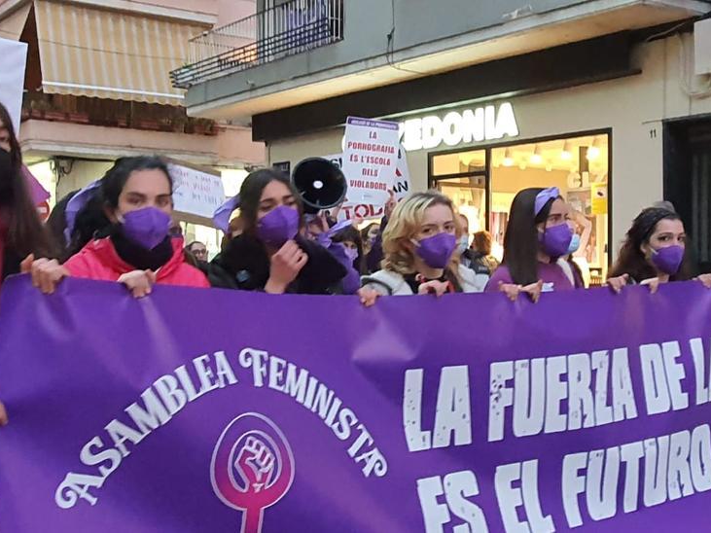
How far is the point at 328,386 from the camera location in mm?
2952

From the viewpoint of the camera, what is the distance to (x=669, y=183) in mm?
9878

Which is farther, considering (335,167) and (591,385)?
(335,167)

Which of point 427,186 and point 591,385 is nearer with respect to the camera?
point 591,385

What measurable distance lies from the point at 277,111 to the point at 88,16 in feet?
23.0

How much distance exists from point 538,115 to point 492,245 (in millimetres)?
1727

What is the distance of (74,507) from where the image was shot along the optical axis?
2.47 metres

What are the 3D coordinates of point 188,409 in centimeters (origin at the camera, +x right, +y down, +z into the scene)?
(-45, 38, 265)

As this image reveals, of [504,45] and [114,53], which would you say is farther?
[114,53]

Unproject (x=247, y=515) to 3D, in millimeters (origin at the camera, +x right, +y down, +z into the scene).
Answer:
(-298, 690, 2737)

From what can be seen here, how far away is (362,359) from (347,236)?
12.4ft

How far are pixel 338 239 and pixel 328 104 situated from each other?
334 inches

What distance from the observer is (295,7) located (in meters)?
14.7

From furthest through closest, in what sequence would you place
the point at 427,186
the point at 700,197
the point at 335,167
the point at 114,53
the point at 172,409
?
the point at 114,53, the point at 427,186, the point at 700,197, the point at 335,167, the point at 172,409

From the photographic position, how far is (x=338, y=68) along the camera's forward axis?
42.6ft

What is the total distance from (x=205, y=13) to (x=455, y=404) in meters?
20.6

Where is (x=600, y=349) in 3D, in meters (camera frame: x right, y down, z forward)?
(0.91, 0.31, 3.62)

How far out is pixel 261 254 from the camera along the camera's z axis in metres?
3.65

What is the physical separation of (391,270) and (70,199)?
1.73 metres

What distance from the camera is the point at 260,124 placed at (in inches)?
650

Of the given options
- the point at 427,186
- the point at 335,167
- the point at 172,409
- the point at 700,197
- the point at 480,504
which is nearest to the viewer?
the point at 172,409

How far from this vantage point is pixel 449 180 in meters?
12.7

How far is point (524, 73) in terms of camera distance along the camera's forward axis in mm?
11243
